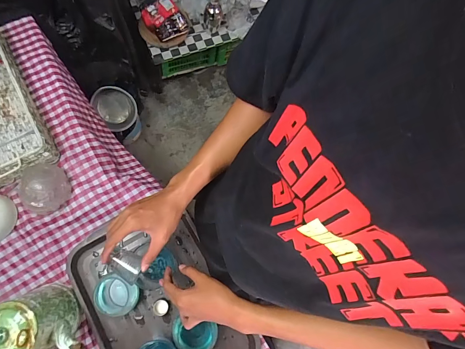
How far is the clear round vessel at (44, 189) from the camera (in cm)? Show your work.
Opposite edges: (16, 189), (71, 189)
True size ~ 12.5 cm
Size in pixels = 71 - 16 = 55 px
Focal length ~ 300 px
Depth = focal length * true size / size in pixels = 300 * 12.5 / 55 = 68.2 cm
